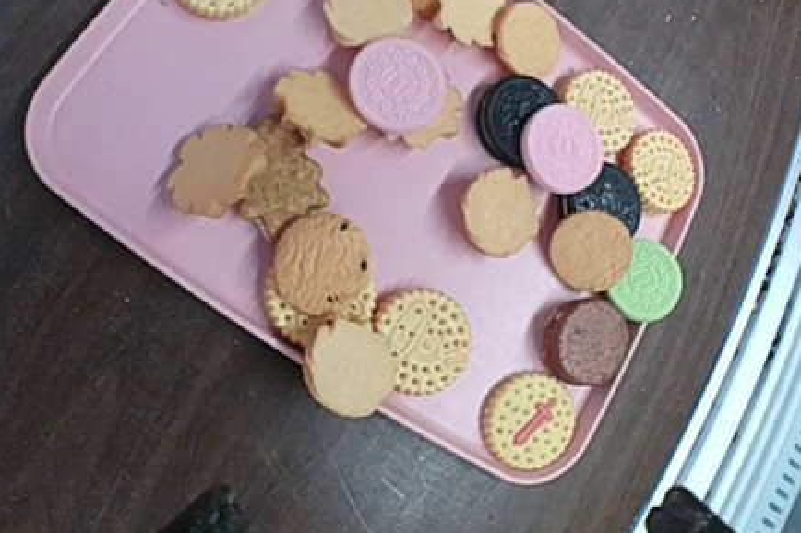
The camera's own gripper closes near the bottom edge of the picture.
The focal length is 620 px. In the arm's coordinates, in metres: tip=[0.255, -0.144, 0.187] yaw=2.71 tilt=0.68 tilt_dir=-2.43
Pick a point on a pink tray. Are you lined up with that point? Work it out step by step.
Pink tray: at (115, 111)
Where the gripper would land if it went straight down: (327, 406)
Gap right in the picture ≈ -0.096 m
Gap up in the picture ≈ 0.120 m
Picture right, in the arm's axes = (cos(yaw), sin(yaw)) = (cos(2.71), sin(2.71)) = (-0.908, 0.418)
Picture up, in the arm's axes = (-sin(yaw), cos(yaw)) = (-0.418, -0.908)
Move = gap right × picture right + gap up × picture up = -0.096 × (-0.908, 0.418) + 0.120 × (-0.418, -0.908) = (0.037, -0.149) m
Goal = tip + move = (0.255, -0.144) + (0.037, -0.149) = (0.292, -0.293) m
Length of the move = √(0.037² + (-0.149)²) = 0.154 m
Lined up (within 0.02 m)? 0.154 ≥ 0.02, so no
